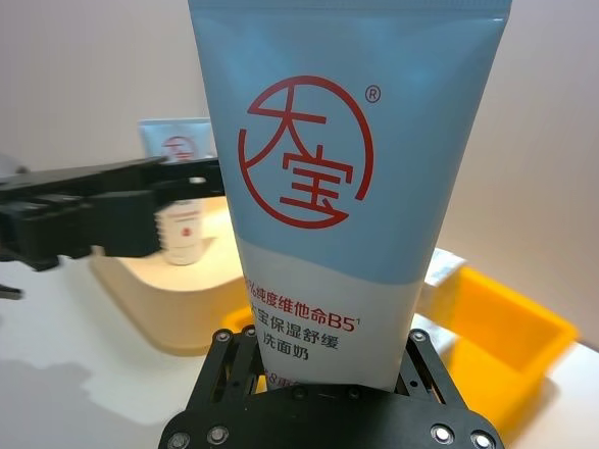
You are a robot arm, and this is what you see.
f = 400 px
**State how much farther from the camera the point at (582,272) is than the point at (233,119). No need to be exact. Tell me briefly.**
Something like 314 millimeters.

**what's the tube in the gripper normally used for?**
It holds facial cleanser for washing your face.

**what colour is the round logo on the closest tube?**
Red

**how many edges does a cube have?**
A cube has 12 edges.

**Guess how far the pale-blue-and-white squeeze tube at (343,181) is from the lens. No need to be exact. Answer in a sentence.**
Its depth is about 91 millimeters.

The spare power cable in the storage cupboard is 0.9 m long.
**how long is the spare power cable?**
The spare power cable is 0.9 m long.

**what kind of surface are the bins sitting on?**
They're on a plain white surface, like a tabletop.

